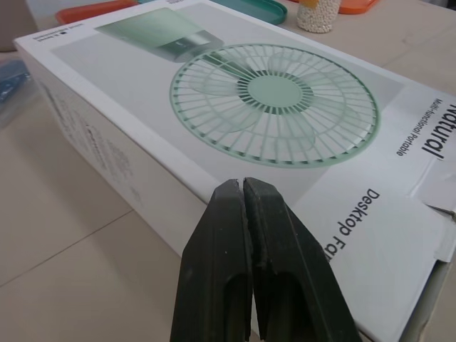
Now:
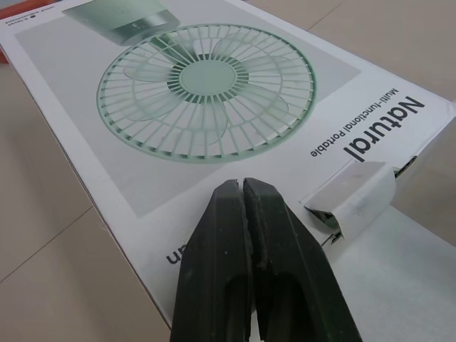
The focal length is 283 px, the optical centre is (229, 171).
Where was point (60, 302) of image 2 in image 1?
[88, 275]
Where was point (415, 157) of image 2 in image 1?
out of view
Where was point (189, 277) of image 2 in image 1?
on the gripper
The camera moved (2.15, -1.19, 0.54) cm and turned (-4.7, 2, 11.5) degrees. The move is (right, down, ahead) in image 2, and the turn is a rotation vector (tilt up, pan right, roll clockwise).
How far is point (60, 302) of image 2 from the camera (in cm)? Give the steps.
Match in image 1: (88, 275)
Lens distortion: small
With the camera's turn undone = (88, 275) rotated by (4.7, -2, -11.5) degrees = (101, 277)
Shift in x = 101 - 60 = 41 px
Pixels from centre = 101 - 229 = -128 px
Depth = (focal length * move right - pixels from centre * move ahead) / shift = (283 * 2.15 - (-128) * 0.54) / 41 = (608.45 - (-69.12)) / 41 = 677.57 / 41 = 16.5 cm
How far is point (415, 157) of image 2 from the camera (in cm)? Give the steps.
Match in image 1: out of view, so can't triangulate
Depth ~ 11.5 cm
